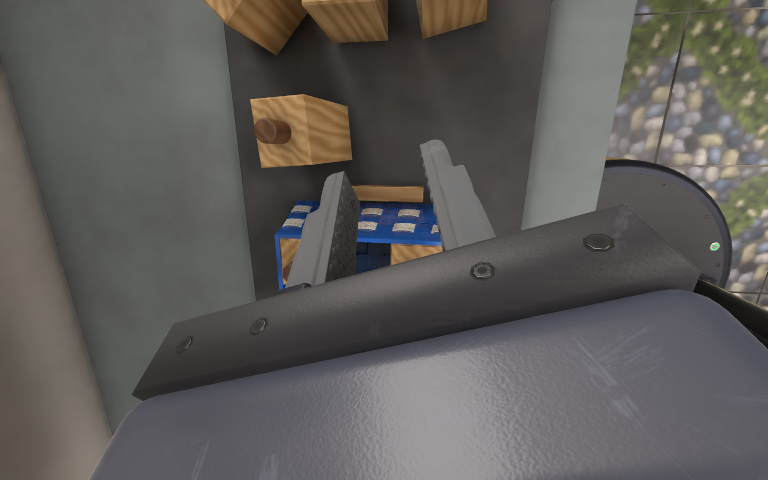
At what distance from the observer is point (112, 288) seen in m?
0.395

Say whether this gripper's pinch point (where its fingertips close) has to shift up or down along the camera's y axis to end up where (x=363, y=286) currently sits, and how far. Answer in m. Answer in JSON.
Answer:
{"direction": "down", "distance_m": 0.041}

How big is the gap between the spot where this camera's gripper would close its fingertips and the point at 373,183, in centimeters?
15.7

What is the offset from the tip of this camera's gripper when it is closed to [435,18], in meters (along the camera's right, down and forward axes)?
(0.035, -0.129, 0.076)

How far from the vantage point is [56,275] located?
0.395 meters

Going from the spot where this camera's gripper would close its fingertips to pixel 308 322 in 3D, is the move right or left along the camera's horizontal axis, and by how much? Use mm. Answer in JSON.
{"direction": "left", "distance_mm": 18}

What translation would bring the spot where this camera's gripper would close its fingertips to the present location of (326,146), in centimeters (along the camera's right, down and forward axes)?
(-4.7, -4.3, 9.8)

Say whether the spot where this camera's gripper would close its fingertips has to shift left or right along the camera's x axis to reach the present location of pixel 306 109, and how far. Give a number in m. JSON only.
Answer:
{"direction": "left", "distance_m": 0.056}

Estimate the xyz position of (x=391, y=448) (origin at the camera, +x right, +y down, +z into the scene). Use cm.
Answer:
(0.1, 2.9, 4.3)

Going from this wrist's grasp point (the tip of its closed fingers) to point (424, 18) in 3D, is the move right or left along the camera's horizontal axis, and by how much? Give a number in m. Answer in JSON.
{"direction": "right", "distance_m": 0.027}

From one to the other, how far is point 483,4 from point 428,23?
0.039m

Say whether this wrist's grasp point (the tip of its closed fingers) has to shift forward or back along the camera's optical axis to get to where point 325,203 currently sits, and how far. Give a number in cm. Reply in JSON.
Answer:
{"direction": "back", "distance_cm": 2.1}

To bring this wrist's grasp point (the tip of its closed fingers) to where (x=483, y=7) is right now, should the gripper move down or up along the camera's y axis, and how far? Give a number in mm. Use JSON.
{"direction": "up", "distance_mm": 137}

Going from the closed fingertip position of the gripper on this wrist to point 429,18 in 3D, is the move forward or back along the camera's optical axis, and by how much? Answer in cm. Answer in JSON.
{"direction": "forward", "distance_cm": 7.4}

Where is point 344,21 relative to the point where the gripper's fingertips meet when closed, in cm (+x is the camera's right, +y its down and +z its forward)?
(-3.0, -12.7, 7.5)

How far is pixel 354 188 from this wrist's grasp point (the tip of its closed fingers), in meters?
0.150

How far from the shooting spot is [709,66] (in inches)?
34.25

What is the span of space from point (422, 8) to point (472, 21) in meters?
0.067

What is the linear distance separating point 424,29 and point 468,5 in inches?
1.48

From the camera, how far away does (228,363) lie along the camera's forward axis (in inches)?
2.62
